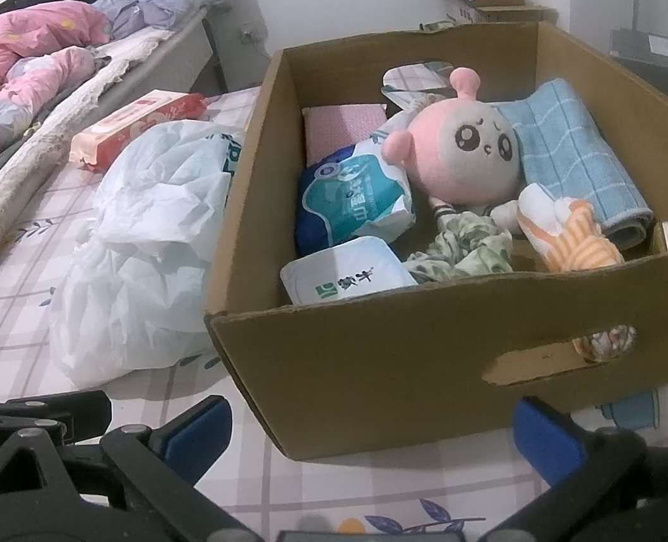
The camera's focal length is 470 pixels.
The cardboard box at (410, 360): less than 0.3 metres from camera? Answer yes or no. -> Yes
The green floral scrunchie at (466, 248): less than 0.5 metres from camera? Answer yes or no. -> Yes
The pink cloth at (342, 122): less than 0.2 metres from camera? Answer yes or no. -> No
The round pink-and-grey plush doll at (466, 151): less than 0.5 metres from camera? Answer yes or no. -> Yes
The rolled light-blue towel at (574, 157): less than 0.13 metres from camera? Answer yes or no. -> No
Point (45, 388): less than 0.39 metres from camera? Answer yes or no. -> Yes
